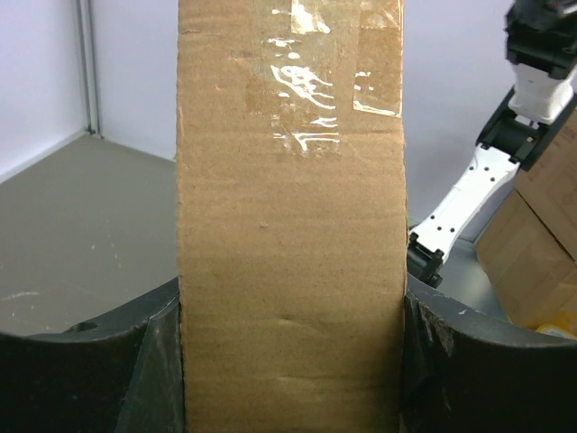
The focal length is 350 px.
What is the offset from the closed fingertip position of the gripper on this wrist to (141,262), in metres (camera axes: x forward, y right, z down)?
(0.432, -0.253, 0.057)

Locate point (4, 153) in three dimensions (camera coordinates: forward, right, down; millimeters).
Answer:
(678, -563, -123)

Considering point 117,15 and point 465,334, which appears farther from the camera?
point 117,15

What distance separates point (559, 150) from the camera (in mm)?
647

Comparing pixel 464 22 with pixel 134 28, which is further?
pixel 134 28

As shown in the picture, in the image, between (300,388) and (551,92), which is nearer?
(300,388)

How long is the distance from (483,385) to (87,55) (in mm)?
957

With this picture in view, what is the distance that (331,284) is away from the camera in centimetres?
9.5

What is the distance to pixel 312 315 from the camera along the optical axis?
0.095m

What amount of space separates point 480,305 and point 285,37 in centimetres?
75.8

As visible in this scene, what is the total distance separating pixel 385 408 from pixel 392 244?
0.045 m

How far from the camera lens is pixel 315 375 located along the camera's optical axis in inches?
3.79

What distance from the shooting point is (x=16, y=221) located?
1.911 feet

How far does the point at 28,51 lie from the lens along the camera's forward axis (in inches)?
25.93

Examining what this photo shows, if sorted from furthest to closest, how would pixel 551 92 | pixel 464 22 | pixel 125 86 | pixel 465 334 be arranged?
pixel 125 86 → pixel 464 22 → pixel 551 92 → pixel 465 334

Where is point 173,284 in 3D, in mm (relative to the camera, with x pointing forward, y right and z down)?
(106, -36, 20)

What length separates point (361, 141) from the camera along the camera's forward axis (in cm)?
9.5

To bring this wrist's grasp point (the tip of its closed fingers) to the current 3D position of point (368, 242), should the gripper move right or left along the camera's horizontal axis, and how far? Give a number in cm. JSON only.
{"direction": "right", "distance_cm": 1.9}

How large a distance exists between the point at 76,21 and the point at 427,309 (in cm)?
92.1

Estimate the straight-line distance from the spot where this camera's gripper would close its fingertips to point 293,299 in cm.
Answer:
5.4

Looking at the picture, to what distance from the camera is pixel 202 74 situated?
0.092 metres

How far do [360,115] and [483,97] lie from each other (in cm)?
74.4

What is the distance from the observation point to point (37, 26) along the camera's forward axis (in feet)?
2.157

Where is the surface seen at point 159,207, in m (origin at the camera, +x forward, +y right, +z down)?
(0.697, -0.266, -0.018)

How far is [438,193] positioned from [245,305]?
83.1 centimetres

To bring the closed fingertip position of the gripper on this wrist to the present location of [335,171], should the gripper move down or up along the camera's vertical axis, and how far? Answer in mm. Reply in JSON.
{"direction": "up", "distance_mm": 31}

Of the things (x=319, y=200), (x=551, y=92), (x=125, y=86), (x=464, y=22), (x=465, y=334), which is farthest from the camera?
(x=125, y=86)
